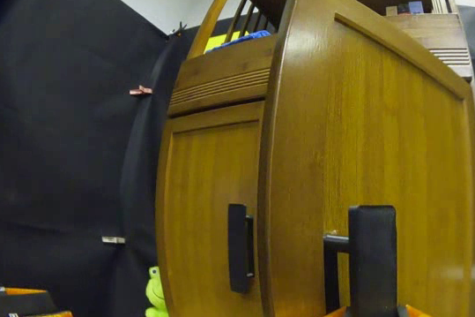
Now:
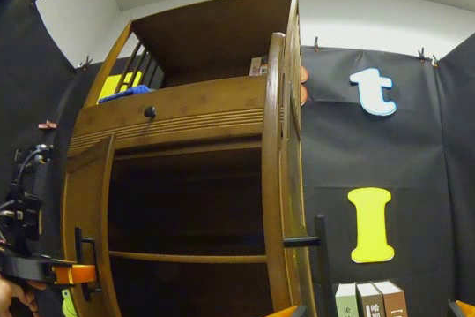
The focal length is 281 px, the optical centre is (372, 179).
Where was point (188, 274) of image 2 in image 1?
hidden
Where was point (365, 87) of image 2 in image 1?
out of view
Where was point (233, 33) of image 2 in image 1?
out of view
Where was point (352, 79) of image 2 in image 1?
out of view
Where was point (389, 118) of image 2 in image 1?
out of view
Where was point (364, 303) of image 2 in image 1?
out of view
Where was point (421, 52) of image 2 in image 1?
out of view
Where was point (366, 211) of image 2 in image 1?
out of view
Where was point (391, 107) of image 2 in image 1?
out of view
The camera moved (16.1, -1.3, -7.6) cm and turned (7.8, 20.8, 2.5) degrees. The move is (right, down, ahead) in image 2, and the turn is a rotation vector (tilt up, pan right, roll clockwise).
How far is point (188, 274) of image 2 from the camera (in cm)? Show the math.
In image 1: hidden, so can't triangulate
Depth ≈ 67.2 cm
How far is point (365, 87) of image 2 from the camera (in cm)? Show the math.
In image 1: out of view, so can't triangulate
Depth ≈ 124.5 cm
